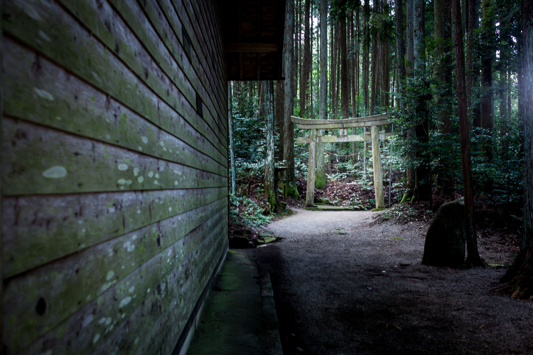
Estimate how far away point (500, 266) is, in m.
4.715
